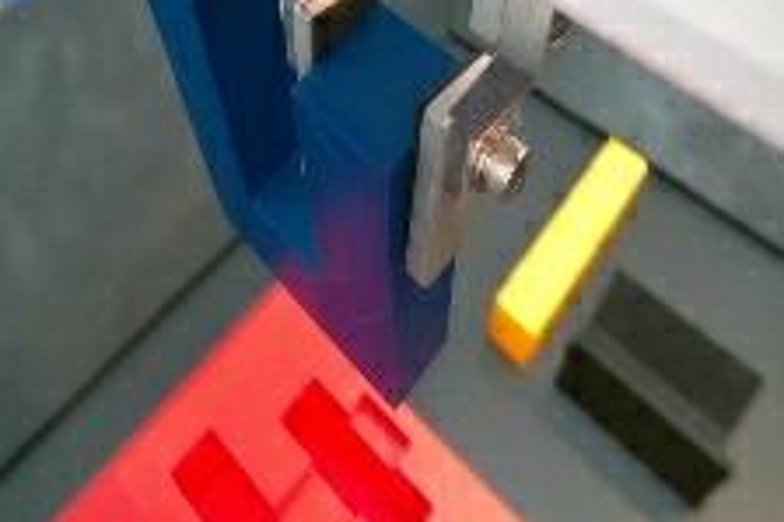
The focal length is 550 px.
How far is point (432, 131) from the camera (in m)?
0.12
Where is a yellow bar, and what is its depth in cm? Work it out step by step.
Pixel: (565, 253)
Edges: (502, 344), (630, 152)
Size in pixels = sqrt((630 - 502)^2 + (344 - 152)^2) = 231 px
Actual size: about 20.1 cm
Distance = focal length * actual size / size in pixels = 550 * 20.1 / 231 = 47.9 cm
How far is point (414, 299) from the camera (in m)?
0.17
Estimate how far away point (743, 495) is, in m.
0.40
